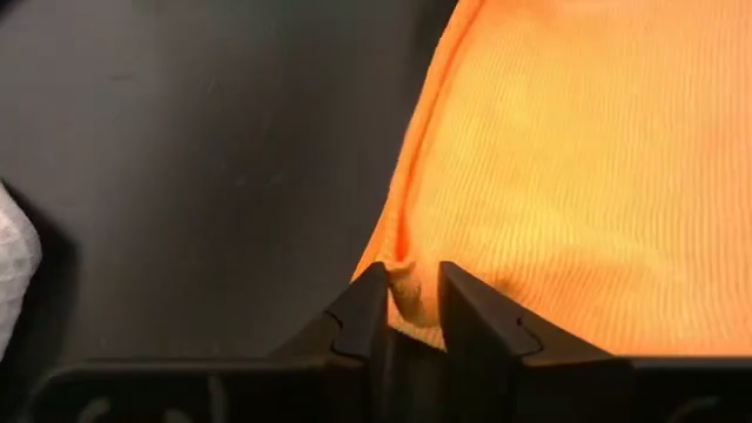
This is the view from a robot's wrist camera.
If this photo were flipped horizontally, which side would the soft orange microfiber cloth at <572, 180> be on, left or right?
=> left
Which side of the frame, right or left, holds the soft orange microfiber cloth at <572, 180>?
=> right
